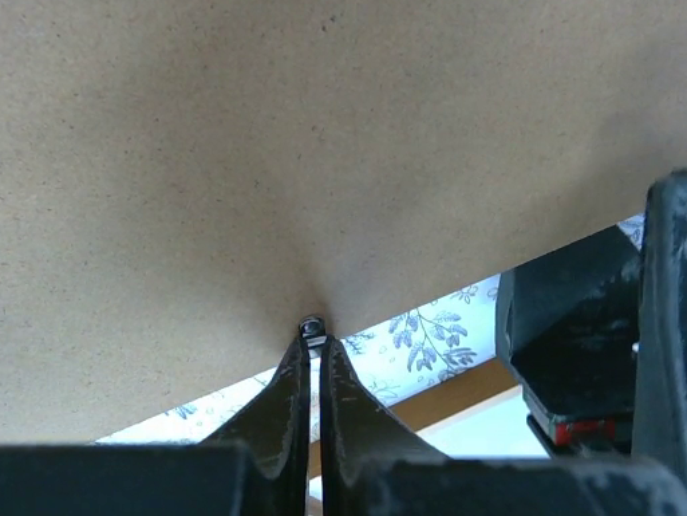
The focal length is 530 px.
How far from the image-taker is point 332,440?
0.079m

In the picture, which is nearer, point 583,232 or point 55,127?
point 55,127

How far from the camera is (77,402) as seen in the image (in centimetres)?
14.7

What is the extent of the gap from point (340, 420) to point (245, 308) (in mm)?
59

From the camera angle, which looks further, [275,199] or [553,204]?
[553,204]

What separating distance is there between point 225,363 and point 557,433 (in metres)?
0.110

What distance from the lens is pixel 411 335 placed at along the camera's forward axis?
0.251 meters

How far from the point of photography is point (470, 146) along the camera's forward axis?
0.126 m

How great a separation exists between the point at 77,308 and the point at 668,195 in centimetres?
13.4

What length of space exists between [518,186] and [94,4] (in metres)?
0.102

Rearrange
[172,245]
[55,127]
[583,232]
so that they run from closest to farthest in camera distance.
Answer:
[55,127] < [172,245] < [583,232]

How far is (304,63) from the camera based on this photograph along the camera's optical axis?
106 mm

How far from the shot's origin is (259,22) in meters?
0.099

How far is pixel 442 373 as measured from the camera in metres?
0.292

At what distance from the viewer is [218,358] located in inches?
5.86

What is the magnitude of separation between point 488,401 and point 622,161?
0.609 ft

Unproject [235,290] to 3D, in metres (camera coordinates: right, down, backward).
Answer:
(-0.028, 0.008, -0.134)

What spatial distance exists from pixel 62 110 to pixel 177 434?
19.2 cm

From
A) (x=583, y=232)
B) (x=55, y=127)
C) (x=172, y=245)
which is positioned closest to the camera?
(x=55, y=127)

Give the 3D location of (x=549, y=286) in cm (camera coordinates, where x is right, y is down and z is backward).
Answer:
(7.5, 1.0, -19.2)

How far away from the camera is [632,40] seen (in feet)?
0.385

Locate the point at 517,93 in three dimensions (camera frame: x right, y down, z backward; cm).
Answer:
(3.9, -3.7, -12.0)

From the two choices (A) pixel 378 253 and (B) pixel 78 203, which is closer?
(B) pixel 78 203
